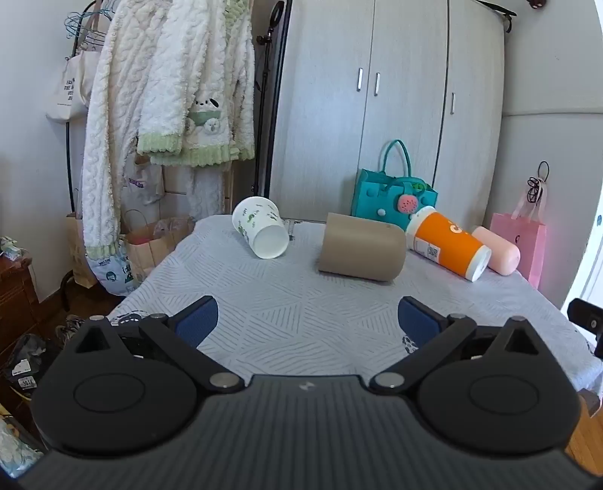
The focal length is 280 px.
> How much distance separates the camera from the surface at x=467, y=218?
The depth is 47 inches.
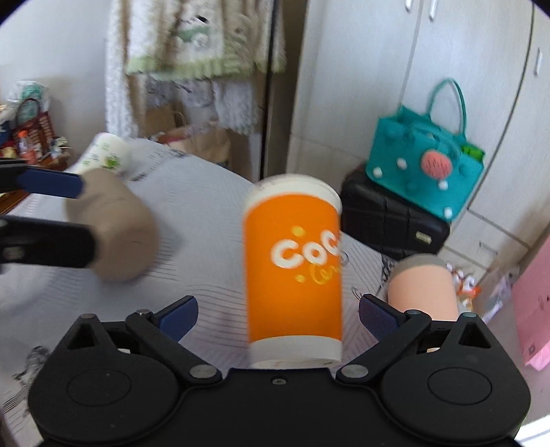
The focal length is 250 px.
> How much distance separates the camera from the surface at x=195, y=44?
The depth is 20 inches.
